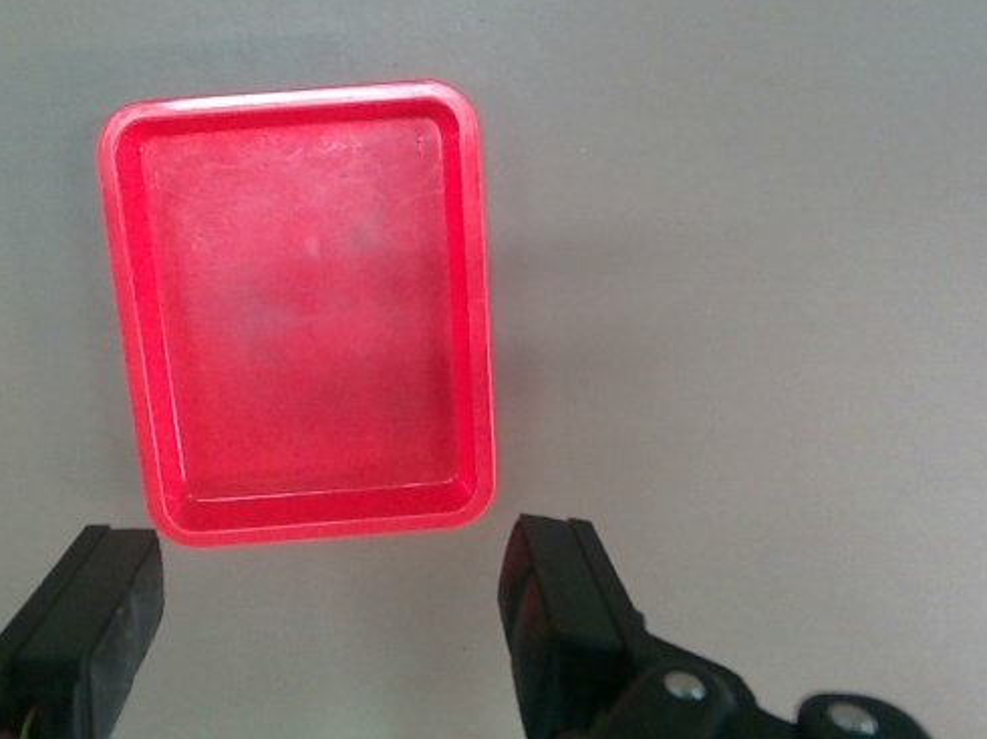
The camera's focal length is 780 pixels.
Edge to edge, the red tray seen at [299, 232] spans 26.4cm.
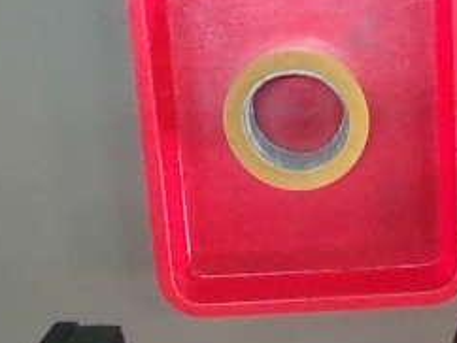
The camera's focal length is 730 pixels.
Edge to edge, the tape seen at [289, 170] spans 11.4cm.
